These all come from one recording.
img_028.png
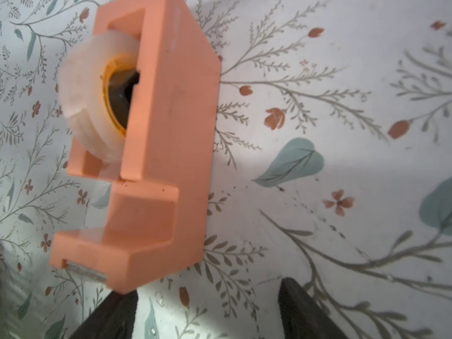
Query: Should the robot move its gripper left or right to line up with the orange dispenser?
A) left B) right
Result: A) left
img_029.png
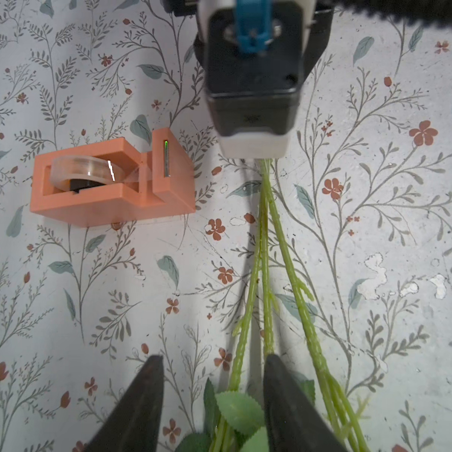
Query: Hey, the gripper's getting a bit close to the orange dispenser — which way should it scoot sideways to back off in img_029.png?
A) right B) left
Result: A) right
